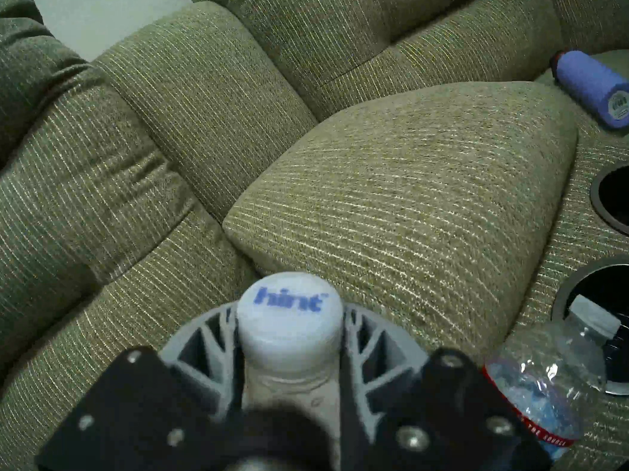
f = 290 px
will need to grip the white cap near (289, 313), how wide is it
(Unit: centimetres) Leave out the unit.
3.6

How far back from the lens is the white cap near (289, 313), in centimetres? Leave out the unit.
10.0

